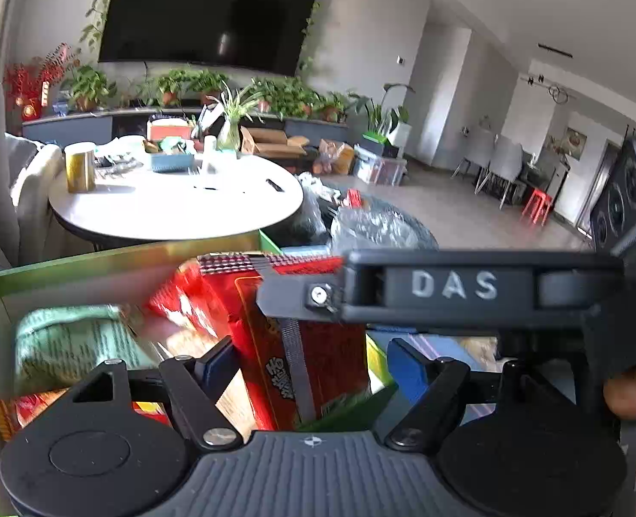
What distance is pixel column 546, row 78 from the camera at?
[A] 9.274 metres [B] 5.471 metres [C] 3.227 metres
C
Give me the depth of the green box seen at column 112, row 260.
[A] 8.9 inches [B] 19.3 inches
A
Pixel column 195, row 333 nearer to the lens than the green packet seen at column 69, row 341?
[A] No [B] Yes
A
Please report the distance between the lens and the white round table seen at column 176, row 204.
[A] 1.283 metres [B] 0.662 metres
B
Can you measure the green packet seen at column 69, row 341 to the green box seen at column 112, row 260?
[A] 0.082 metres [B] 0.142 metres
A
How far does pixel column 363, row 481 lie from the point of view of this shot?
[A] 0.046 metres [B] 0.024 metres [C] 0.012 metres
A
